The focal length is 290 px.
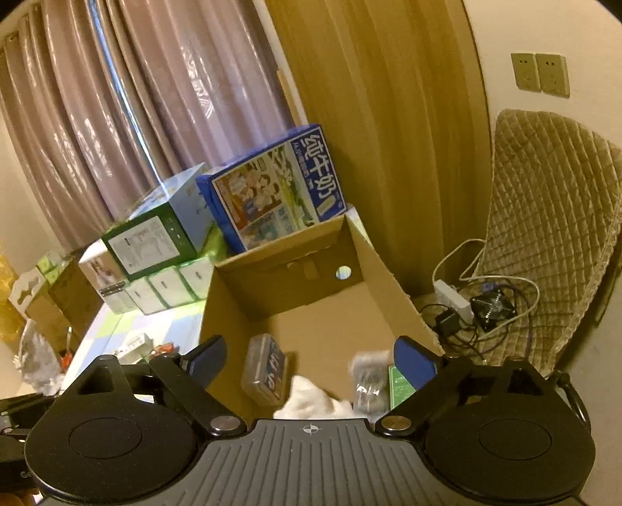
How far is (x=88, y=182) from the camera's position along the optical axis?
1321 mm

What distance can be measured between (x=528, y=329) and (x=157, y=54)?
1.911m

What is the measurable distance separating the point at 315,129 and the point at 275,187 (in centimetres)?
15.9

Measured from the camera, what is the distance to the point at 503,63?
45.4 cm

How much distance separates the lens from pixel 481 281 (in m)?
0.764

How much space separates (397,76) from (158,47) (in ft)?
4.260

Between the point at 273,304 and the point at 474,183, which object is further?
the point at 474,183

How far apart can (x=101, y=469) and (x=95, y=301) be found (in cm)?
168.7

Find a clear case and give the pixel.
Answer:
[264, 370]

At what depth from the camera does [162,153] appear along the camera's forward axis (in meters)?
1.332

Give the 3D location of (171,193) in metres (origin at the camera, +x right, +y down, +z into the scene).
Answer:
(-0.270, -0.148, 0.514)

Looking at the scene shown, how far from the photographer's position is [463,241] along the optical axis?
0.856 meters

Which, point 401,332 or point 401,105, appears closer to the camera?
point 401,332

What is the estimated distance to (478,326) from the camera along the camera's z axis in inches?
26.53

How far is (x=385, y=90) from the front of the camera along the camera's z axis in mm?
587

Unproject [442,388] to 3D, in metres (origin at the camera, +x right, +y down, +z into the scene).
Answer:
(0.036, 0.033, 0.069)

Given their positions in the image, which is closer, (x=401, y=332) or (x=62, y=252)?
(x=401, y=332)

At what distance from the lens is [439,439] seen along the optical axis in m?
0.049
